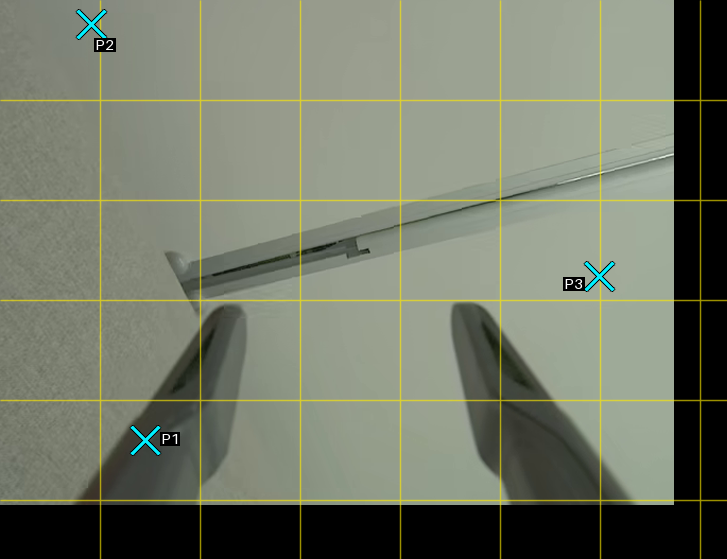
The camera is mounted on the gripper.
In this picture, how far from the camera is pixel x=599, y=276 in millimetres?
802 millimetres

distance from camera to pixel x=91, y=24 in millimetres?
629 millimetres

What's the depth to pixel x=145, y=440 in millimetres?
74 millimetres

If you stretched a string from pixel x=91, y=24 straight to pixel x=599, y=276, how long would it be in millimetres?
781 millimetres

